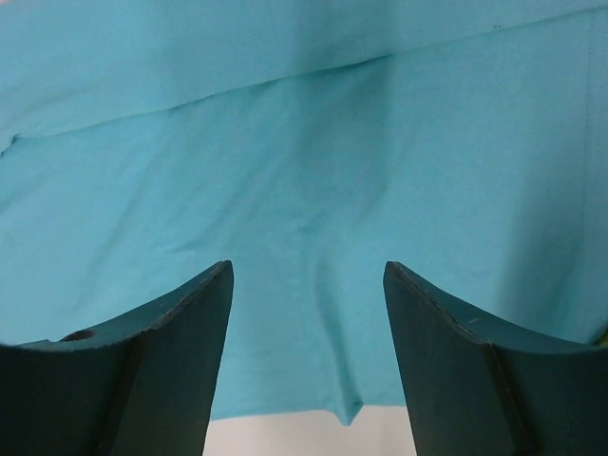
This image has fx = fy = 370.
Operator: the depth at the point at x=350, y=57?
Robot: Roughly 8.6 inches from the viewpoint.
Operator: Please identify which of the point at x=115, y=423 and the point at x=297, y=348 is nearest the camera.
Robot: The point at x=115, y=423 is closer.
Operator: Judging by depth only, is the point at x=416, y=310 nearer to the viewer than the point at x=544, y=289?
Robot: yes
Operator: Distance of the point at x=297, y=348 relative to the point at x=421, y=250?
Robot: 4.7 inches or so.
